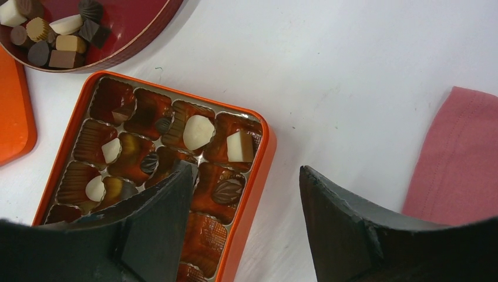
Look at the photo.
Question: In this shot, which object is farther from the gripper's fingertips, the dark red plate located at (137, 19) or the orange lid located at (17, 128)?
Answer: orange lid

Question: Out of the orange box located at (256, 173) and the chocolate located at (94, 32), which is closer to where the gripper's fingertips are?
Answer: orange box

